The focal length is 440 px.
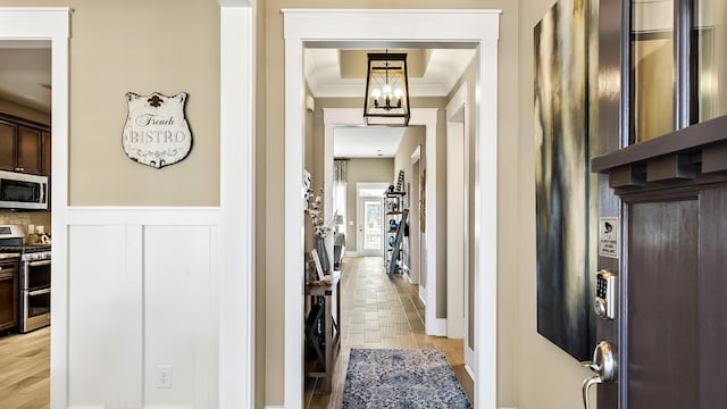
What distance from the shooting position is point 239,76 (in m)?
2.33

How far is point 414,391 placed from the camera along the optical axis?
3199 mm

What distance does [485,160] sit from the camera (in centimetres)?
262

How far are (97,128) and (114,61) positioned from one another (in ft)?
1.34

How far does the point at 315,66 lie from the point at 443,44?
6.13ft

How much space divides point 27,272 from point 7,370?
1.53 meters

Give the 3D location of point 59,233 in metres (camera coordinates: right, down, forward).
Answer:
(-1.79, 0.17, 2.61)

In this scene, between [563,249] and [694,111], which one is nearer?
[694,111]

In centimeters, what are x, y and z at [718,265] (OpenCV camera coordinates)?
(47, 8, 58)

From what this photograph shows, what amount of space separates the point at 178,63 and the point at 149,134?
0.46 meters

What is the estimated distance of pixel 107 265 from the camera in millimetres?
2613

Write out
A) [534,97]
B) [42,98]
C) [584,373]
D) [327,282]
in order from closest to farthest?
[584,373] → [534,97] → [327,282] → [42,98]

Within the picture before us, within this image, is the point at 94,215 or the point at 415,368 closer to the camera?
the point at 94,215

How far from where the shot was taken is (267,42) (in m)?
2.64

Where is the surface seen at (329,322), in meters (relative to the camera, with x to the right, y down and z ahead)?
(-0.24, 0.85, 3.21)

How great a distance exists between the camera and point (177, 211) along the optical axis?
2.57 m

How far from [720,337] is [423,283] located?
6.24 m

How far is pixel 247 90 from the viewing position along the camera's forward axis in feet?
7.67

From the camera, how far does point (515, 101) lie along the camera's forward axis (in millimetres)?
2621

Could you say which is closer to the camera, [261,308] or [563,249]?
[563,249]

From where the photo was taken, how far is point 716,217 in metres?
0.59

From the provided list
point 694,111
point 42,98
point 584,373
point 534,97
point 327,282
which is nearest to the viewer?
point 694,111

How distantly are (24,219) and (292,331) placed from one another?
15.7ft
